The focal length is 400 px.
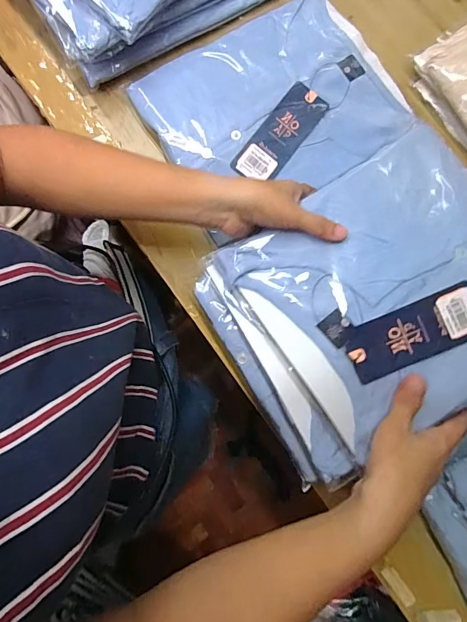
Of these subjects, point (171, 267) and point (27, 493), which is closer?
point (27, 493)

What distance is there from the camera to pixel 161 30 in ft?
1.264

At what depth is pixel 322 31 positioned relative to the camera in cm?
40.8

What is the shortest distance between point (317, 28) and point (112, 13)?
22.7 cm

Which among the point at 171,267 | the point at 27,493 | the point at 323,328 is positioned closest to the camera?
the point at 27,493

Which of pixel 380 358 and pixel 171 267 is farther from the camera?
pixel 171 267

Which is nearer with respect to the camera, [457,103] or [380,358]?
[380,358]

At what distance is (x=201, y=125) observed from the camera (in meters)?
0.386

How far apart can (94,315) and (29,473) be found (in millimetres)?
150

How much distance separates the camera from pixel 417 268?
344 millimetres

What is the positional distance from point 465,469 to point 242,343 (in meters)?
0.226

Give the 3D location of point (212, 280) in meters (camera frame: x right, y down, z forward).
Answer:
(-0.021, -0.036, 0.364)

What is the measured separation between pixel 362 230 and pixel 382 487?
19.4 centimetres

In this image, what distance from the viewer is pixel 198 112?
1.261 ft

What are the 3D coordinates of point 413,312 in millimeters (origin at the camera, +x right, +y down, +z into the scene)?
(144, -8, 341)

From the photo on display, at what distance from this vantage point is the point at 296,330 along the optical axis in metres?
0.340

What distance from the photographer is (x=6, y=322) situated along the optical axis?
21.9 centimetres

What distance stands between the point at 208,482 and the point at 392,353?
1.030 metres

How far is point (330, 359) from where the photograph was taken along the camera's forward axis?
0.336m

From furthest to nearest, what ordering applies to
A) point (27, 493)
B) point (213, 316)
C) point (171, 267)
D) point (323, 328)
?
point (171, 267) > point (213, 316) > point (323, 328) > point (27, 493)

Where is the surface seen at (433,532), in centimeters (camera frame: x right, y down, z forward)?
(17.9, 19.0, 42.0)

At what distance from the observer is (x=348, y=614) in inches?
31.79

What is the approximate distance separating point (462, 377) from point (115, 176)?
1.072 ft
